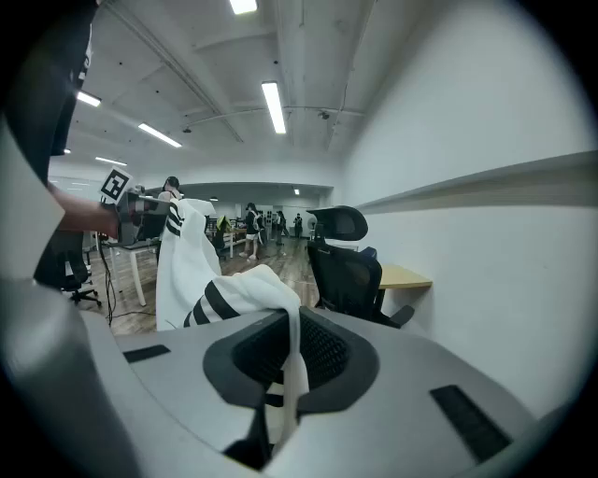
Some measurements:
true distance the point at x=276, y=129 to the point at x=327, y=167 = 183.9 cm
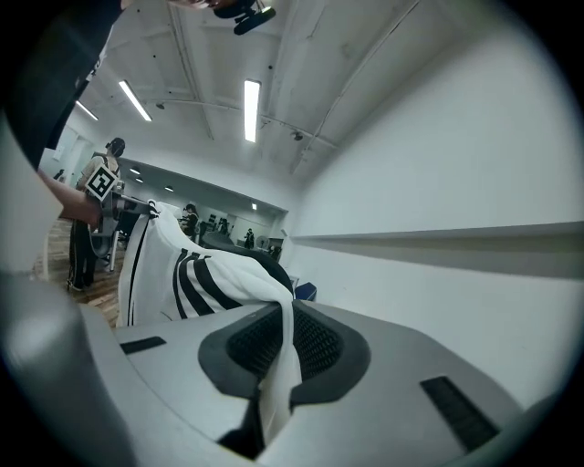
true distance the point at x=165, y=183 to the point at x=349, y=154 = 705.2 cm
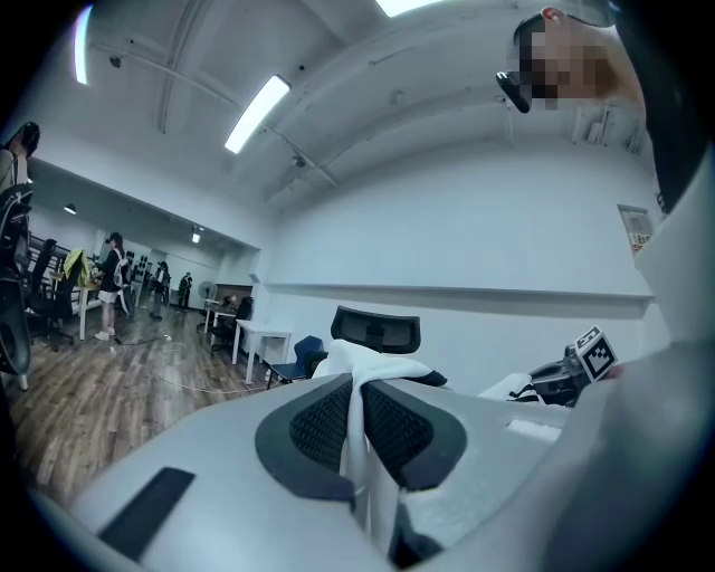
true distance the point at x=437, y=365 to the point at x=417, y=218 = 130.4 cm
